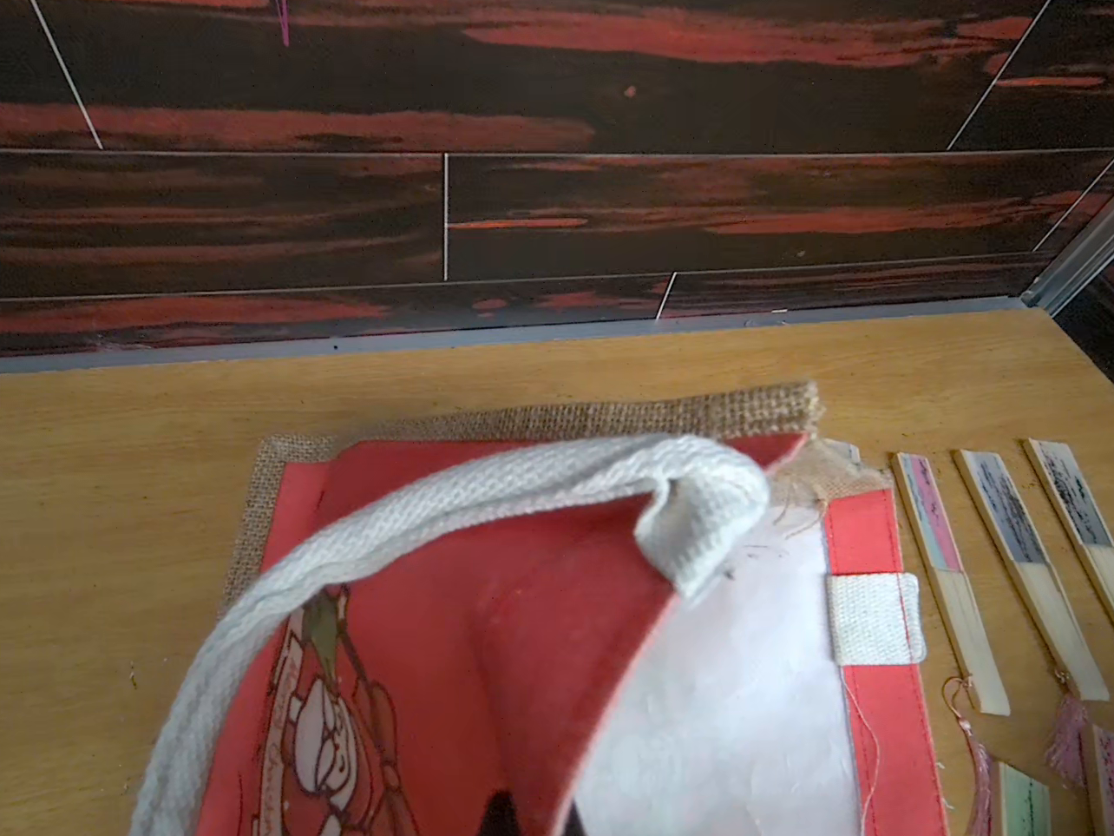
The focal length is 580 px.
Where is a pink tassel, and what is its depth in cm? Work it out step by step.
Location: (1064, 756)
Edge pixels: (1064, 780), (1071, 691)
Size in pixels = √((1071 - 1064)² + (780 - 691)²) = 89 px
Actual size ≈ 6.2 cm
Depth = focal length · actual size / size in pixels = 580 · 6.2 / 89 = 40.4 cm
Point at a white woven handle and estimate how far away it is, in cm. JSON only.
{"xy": [671, 467], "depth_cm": 9.3}
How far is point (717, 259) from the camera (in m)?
0.55
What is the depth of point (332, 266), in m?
0.48
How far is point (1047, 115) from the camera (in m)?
0.51
